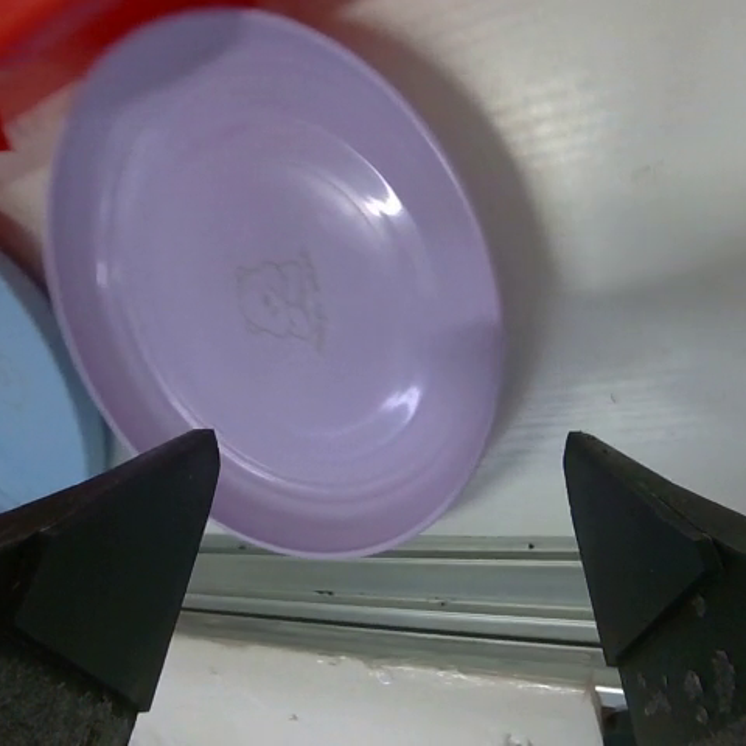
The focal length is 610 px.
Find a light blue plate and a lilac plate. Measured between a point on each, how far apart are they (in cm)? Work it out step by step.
Light blue plate: pixel (2, 428), depth ≈ 36.4 cm
Lilac plate: pixel (271, 278), depth ≈ 23.7 cm
Offset in the image plane ≈ 20.5 cm
Depth offset = 36.4 − 23.7 = 12.7 cm
Distance = √(offset in the image plane² + depth offset²) = √(20.5² + 12.7²) = 24.1 cm
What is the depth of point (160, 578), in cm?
11.8
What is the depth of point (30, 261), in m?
0.298
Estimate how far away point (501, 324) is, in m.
0.198
